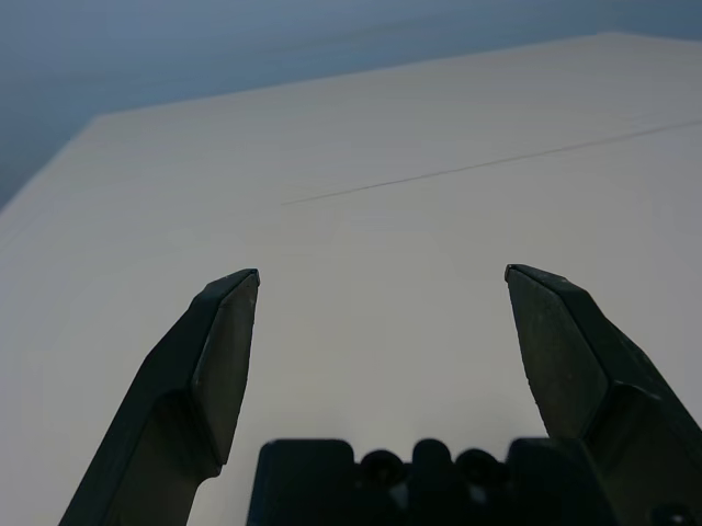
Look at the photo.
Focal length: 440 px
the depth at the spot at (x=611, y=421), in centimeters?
7.8cm.
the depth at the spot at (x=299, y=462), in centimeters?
6.2cm.
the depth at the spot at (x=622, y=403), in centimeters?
7.6cm.
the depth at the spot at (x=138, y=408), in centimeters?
7.2cm.
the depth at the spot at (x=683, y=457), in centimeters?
6.5cm.
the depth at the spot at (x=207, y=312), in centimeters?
9.3cm.
